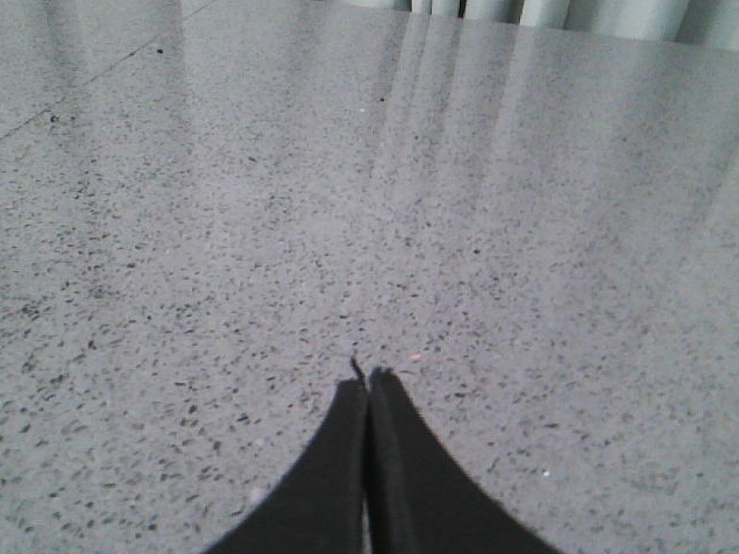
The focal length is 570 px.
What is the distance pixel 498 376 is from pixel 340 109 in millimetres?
231

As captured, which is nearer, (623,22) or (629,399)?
(629,399)

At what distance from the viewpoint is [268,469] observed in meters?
0.155

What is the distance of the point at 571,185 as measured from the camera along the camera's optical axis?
303 millimetres

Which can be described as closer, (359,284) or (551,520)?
(551,520)

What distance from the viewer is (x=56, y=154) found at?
0.284 m

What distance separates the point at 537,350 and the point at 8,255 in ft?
0.651

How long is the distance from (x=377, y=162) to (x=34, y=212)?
163 mm

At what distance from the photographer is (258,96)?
36.9 centimetres

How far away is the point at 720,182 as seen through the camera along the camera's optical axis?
1.053 feet

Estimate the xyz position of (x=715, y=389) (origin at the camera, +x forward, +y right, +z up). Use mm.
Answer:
(193, 116, -38)

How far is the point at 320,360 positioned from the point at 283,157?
149 mm

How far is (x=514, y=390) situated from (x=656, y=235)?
0.440ft

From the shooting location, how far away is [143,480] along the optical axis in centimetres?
15.0

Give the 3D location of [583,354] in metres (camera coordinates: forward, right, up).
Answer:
(0.201, 0.075, -0.027)

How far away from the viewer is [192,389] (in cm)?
17.4

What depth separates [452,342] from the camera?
0.200 meters

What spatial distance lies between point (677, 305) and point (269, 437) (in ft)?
0.548

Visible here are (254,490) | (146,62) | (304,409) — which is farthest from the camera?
(146,62)

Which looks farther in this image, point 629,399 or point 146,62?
point 146,62

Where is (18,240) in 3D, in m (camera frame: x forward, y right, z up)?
(0.226, -0.137, 0.014)

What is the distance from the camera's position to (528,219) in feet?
0.892

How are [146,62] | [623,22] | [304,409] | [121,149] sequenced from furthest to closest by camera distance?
[623,22] → [146,62] → [121,149] → [304,409]
